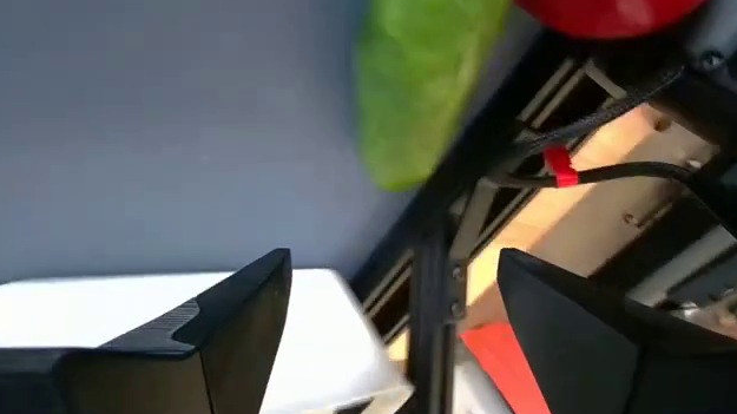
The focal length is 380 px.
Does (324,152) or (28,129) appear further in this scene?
(324,152)

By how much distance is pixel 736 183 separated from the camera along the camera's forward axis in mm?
135

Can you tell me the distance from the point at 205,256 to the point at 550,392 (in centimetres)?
18.4

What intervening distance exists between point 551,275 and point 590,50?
0.450 feet

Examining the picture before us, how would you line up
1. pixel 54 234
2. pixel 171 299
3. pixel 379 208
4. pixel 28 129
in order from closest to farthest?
pixel 28 129 < pixel 54 234 < pixel 171 299 < pixel 379 208

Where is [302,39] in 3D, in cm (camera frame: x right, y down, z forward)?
(-2.6, -6.5, 14.8)

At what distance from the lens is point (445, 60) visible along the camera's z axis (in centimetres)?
13.2

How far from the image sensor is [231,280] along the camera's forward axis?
8.3 cm

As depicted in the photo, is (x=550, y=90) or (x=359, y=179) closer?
(x=550, y=90)

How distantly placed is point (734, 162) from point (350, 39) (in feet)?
0.512

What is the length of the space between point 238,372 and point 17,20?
0.119 m

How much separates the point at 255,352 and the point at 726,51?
0.174 meters

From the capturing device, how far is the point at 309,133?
182 mm

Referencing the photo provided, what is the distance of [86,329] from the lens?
16.7 centimetres

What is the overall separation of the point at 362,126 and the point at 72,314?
0.155m

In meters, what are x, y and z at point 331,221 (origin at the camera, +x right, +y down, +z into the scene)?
(-0.022, 0.009, 0.235)

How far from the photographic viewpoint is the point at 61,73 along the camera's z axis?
122 mm

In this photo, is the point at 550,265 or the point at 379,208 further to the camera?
the point at 379,208

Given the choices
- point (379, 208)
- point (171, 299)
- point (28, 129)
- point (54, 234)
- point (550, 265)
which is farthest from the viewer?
point (379, 208)

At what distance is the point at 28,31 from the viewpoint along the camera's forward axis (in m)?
0.111

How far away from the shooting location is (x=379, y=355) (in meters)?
0.221

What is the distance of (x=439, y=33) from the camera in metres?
0.125

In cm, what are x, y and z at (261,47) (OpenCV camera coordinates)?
(-4.0, -6.0, 14.3)
